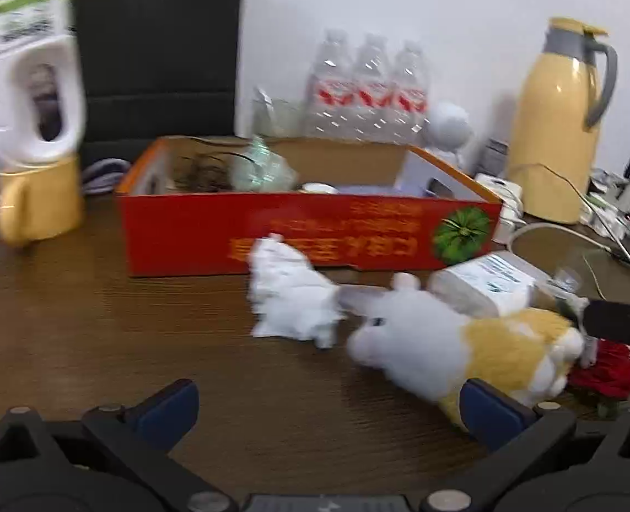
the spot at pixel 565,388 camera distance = 23 cm
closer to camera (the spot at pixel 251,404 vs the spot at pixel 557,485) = the spot at pixel 557,485
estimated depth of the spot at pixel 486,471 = 6 cm
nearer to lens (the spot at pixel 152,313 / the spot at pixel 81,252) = the spot at pixel 152,313
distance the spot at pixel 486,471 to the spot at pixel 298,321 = 20 cm
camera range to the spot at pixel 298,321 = 26 cm
